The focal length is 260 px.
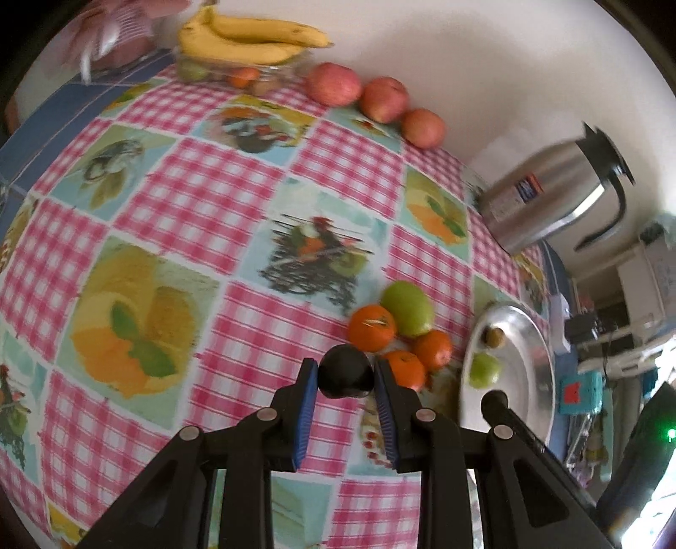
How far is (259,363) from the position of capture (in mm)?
174

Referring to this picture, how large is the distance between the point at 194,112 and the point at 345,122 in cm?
20.2

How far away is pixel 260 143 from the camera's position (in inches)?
9.13

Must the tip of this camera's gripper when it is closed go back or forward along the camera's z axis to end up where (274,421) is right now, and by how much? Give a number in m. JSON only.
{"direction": "back", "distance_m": 0.059}

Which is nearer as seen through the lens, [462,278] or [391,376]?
[391,376]

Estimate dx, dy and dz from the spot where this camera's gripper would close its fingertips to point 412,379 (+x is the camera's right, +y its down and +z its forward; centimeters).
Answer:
(5.3, 2.6, 5.2)

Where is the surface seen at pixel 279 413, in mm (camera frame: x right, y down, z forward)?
(-20, 37, 76)

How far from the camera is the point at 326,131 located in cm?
27.7

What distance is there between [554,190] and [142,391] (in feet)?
1.656

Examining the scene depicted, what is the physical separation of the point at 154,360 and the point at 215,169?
6.92 inches

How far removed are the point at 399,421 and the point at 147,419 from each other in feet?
0.542

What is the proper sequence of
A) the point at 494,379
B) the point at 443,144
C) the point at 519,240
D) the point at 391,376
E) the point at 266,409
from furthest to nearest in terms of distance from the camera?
the point at 443,144 > the point at 519,240 > the point at 494,379 > the point at 391,376 > the point at 266,409

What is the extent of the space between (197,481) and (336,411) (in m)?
0.147

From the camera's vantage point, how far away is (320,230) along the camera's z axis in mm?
229

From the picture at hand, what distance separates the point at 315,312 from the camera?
8.01 inches

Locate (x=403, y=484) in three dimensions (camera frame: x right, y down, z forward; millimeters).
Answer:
(54, 166, 183)

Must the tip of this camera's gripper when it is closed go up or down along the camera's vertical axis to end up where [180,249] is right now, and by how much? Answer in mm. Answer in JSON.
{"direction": "up", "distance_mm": 72}

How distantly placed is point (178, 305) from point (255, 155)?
0.546 ft

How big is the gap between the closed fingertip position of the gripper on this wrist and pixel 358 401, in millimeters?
81

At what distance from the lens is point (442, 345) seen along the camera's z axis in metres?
0.207

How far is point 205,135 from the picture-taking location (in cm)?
20.8

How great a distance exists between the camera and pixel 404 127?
1.092 feet

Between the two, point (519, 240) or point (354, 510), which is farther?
point (519, 240)

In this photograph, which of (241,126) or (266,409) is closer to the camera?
(266,409)

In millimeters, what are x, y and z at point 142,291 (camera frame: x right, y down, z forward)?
(-147, -4, 150)

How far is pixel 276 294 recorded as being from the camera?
19.5 cm

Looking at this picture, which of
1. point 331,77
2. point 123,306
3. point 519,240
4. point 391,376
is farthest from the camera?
point 519,240
